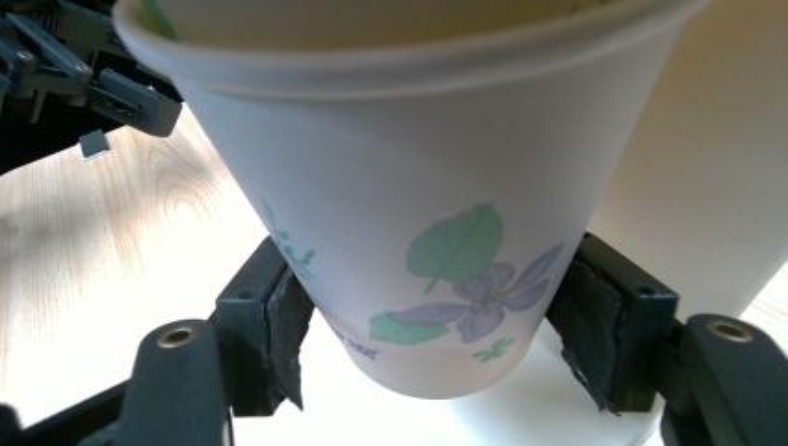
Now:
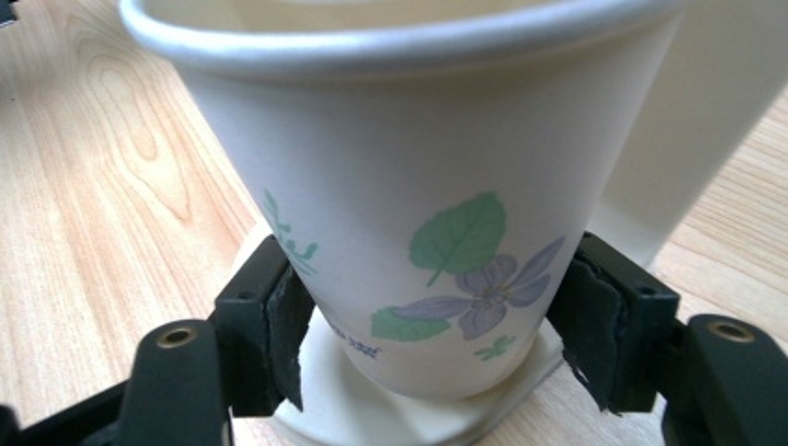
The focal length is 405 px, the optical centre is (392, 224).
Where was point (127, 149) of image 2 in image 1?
[197, 280]
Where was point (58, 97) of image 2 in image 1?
[141, 226]
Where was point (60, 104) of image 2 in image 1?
[142, 234]
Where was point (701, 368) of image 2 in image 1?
on the gripper
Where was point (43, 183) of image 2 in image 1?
[129, 311]
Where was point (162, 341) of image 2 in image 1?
on the gripper
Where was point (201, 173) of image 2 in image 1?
hidden
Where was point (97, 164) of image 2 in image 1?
[173, 294]
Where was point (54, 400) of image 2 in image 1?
out of view
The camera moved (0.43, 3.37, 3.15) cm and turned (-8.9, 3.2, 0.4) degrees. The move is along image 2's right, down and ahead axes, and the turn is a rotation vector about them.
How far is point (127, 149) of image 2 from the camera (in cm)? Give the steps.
Same point in image 1: (197, 280)
Lens distortion: small
Corrected for the turn = (197, 280) rotated by (8.9, -3.2, -0.4) degrees = (171, 219)
Shift in y = 219 - 149 = 70 px
Pixels from centre = 219 - 224 = -5 px
Depth = (focal length * move down - pixels from centre * move ahead) / shift = (405 * 3.37 - (-5) * 3.15) / 70 = (1364.85 - (-15.75)) / 70 = 1380.6 / 70 = 19.7 cm
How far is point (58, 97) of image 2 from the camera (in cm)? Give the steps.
Same point in image 1: (141, 226)
Lens distortion: small
Corrected for the turn = (141, 226) rotated by (8.9, -3.2, -0.4) degrees = (105, 163)
Shift in y = 163 - 97 = 66 px
Pixels from centre = 163 - 224 = -61 px
Depth = (focal length * move down - pixels from centre * move ahead) / shift = (405 * 3.37 - (-61) * 3.15) / 66 = (1364.85 - (-192.15)) / 66 = 1557 / 66 = 23.6 cm
